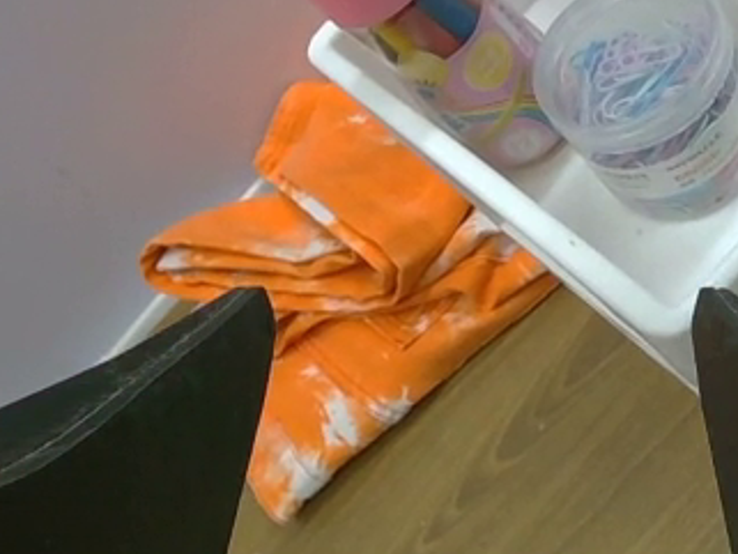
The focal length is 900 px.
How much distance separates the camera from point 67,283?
Somewhere near 75.0 centimeters.

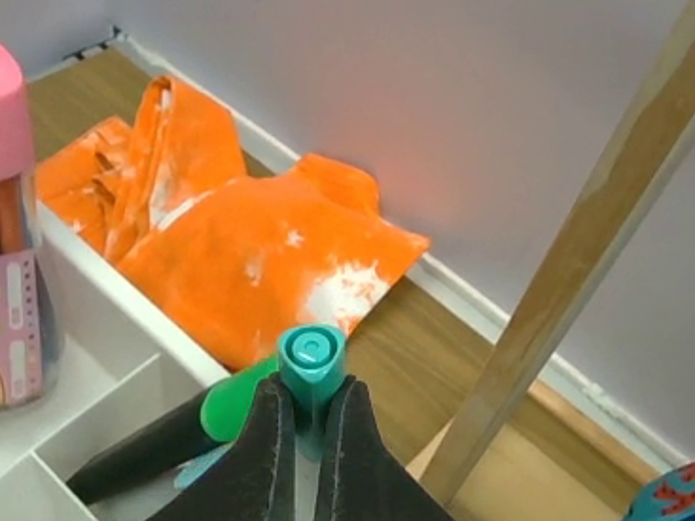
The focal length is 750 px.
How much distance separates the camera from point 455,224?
Somewhere near 62.1 centimeters.

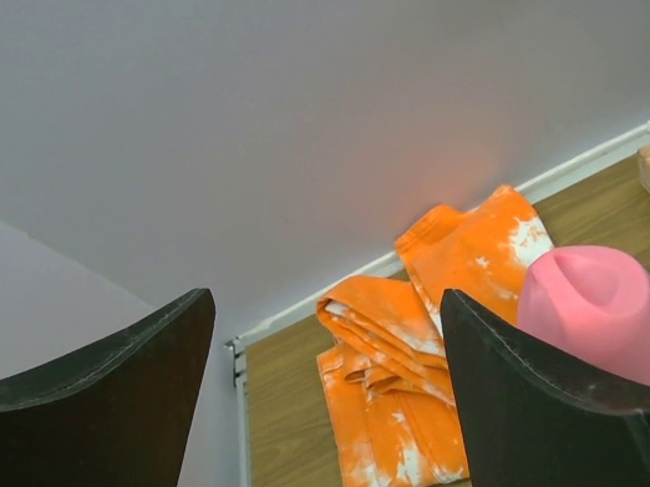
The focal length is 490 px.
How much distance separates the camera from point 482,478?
Somewhere near 10.9 centimeters.

